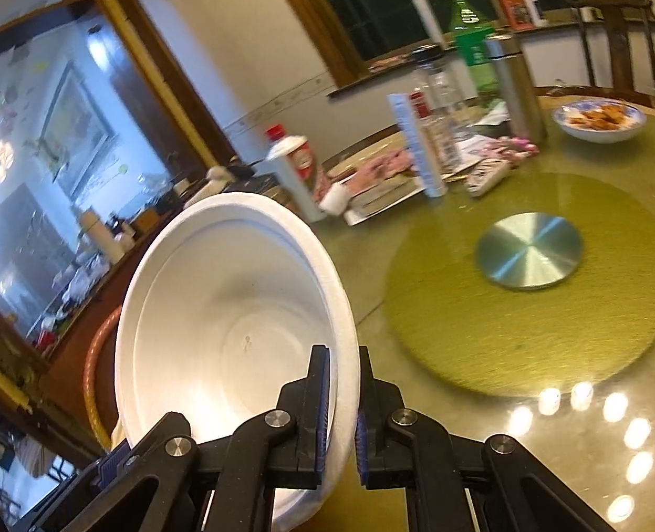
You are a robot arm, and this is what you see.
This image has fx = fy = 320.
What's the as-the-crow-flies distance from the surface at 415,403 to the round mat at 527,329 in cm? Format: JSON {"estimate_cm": 11.6}
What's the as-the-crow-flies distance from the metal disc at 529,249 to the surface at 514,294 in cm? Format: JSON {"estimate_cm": 6.1}
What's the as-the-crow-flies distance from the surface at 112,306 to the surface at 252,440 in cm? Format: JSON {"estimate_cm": 130.2}
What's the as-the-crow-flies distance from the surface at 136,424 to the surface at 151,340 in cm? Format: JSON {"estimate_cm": 5.1}
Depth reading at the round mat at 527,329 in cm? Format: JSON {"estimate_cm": 23.0}
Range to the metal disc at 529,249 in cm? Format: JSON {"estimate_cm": 28.4}
